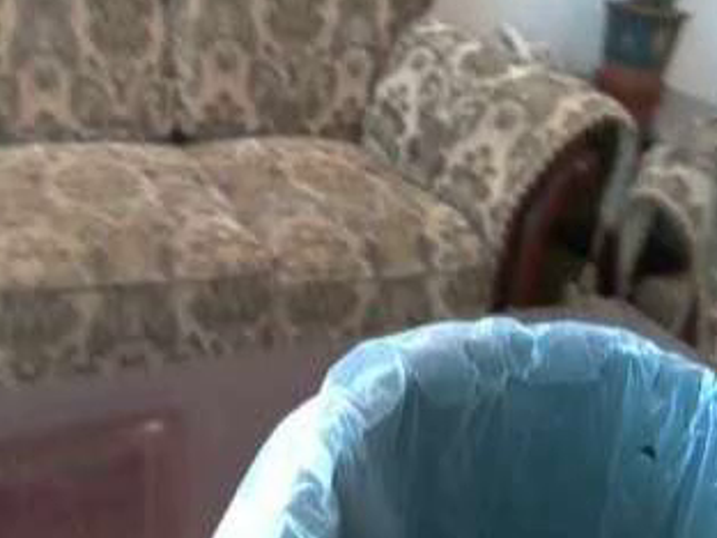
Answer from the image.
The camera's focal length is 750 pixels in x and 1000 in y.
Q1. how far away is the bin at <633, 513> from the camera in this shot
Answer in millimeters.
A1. 316 mm

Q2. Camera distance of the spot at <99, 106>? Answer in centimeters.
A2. 169.5 cm

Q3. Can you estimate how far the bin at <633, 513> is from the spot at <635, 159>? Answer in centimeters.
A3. 154.6 cm

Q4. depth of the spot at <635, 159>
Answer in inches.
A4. 69.6 in

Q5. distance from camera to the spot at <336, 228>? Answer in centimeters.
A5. 152.2 cm

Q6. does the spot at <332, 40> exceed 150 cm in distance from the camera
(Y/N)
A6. Y

